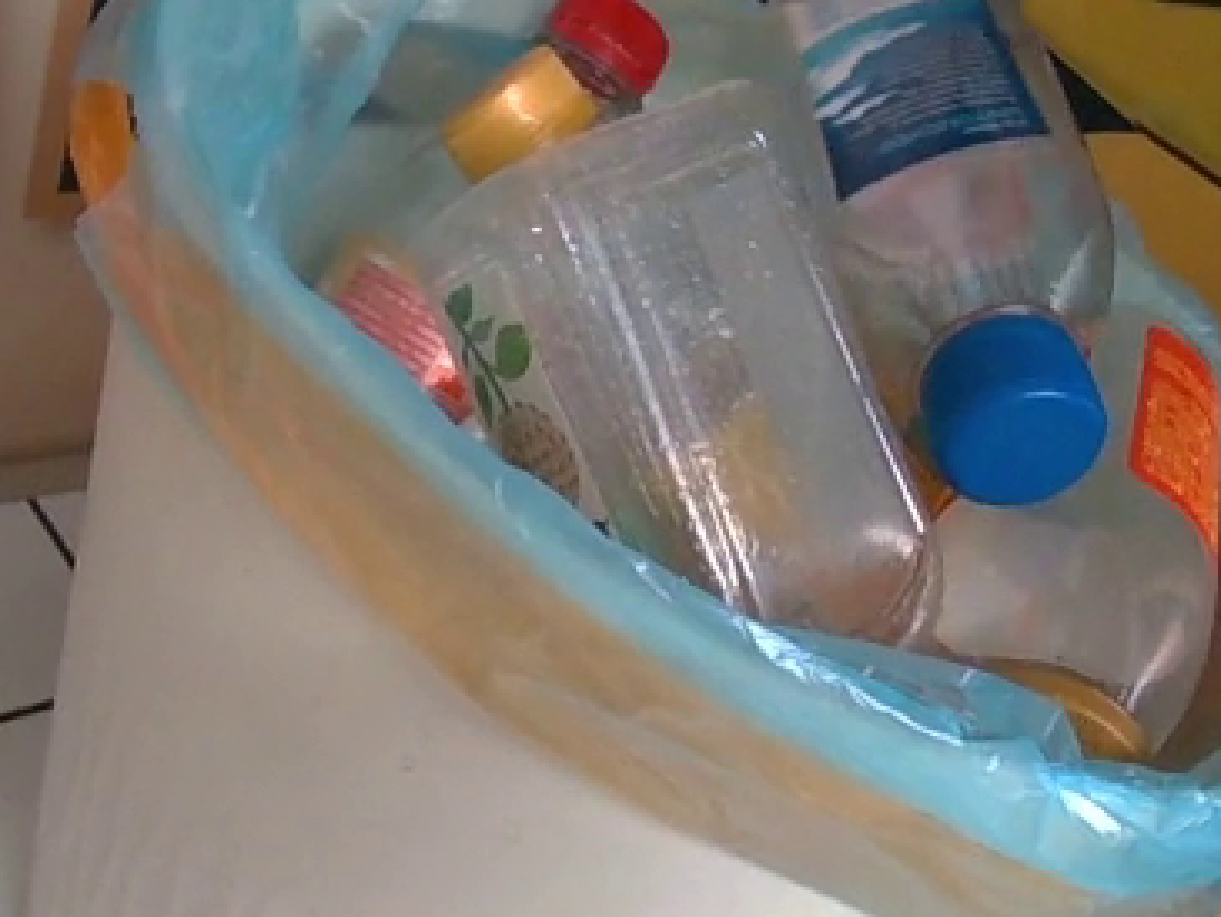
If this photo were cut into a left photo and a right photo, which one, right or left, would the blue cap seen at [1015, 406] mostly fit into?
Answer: Right
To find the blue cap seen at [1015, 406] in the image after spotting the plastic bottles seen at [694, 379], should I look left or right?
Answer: Right
